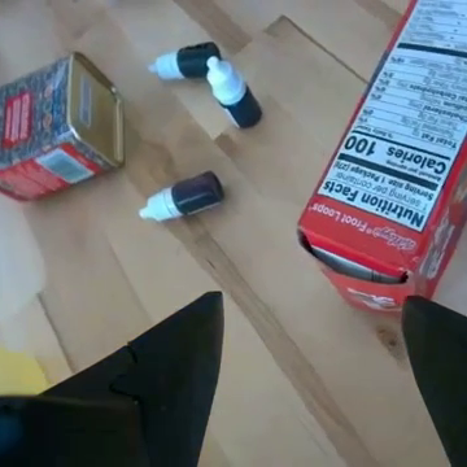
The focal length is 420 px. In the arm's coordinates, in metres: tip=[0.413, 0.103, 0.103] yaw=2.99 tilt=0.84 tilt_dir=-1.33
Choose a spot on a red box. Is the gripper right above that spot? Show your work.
Red box: at (395, 195)
Where the gripper would land: (379, 356)
Gap right in the picture ≈ 0.023 m
Gap up in the picture ≈ 0.038 m
Picture right, in the arm's axes = (cos(yaw), sin(yaw)) = (cos(2.99), sin(2.99)) = (-0.989, 0.151)
Picture up, in the arm's axes = (-sin(yaw), cos(yaw)) = (-0.151, -0.989)
Move = gap right * picture right + gap up * picture up = 0.023 * (-0.989, 0.151) + 0.038 * (-0.151, -0.989) = (-0.028, -0.034) m
New position = tip + move = (0.413, 0.103) + (-0.028, -0.034) = (0.385, 0.069) m
Length of the move = sqrt((-0.028)^2 + (-0.034)^2) = 0.044 m
Lined up (within 0.02 m)? 0.044 >= 0.02, so no
